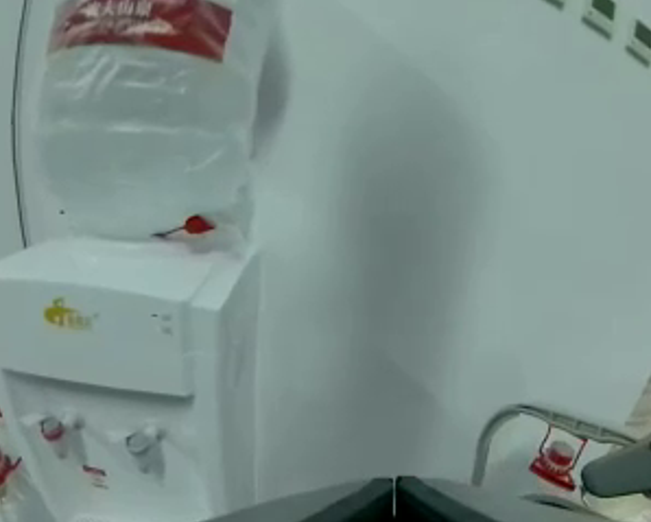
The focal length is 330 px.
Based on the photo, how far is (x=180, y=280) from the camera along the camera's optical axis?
0.311m

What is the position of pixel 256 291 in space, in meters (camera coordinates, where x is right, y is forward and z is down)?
(-0.107, 0.518, 0.046)

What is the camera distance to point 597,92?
1.614 ft

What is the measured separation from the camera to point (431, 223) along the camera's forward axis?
54.3 centimetres

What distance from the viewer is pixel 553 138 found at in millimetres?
514

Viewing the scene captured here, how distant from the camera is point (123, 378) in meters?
0.289

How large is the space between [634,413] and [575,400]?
1547mm

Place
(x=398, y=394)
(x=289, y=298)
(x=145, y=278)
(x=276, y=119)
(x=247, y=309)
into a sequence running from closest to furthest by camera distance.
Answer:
(x=145, y=278)
(x=247, y=309)
(x=276, y=119)
(x=289, y=298)
(x=398, y=394)

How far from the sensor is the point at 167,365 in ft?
0.953

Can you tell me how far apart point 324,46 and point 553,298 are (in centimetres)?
63.5

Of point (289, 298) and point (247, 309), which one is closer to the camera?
point (247, 309)

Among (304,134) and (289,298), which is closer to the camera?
(304,134)

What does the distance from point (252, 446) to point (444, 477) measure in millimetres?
505

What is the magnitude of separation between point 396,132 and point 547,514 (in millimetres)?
529

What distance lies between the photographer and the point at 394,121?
0.505 meters

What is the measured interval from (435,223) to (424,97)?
207 millimetres

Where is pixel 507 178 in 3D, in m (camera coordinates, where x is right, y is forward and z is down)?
(0.313, 0.530, -0.159)

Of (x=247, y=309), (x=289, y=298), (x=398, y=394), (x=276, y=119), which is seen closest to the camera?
(x=247, y=309)

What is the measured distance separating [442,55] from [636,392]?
108.9 cm

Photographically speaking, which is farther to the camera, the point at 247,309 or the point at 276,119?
the point at 276,119

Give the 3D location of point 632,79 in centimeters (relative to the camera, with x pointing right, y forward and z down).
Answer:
(60.0, 48.4, -42.2)

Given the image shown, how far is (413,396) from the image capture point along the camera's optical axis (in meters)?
0.624

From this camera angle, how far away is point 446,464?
2.245 feet
